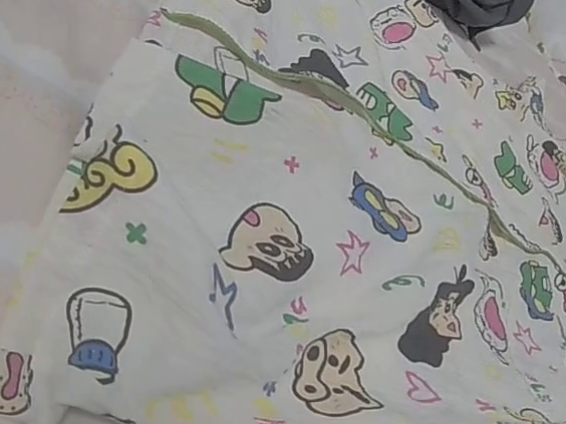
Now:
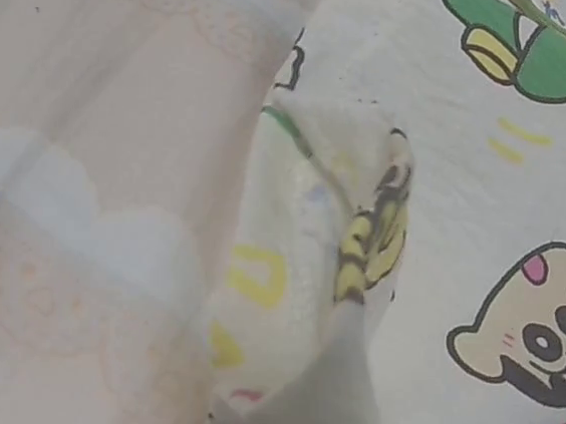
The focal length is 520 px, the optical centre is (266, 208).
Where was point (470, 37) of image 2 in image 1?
[194, 94]
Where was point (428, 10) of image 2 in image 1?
[168, 80]
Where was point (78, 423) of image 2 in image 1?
[3, 341]
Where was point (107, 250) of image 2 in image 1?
[0, 246]
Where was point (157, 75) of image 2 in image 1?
[8, 140]
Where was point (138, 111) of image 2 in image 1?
[1, 164]
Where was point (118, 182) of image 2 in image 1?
out of view
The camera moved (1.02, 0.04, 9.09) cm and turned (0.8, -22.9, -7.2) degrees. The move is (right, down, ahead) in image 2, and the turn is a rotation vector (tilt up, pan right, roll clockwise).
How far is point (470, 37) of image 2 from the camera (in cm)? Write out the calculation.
Match in image 1: (194, 94)
Lens distortion: too large to triangulate
Depth by eye ≈ 12.4 cm
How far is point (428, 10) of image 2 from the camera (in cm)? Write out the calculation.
Match in image 1: (168, 80)
Lens distortion: too large to triangulate
Depth by eye ≈ 12.4 cm
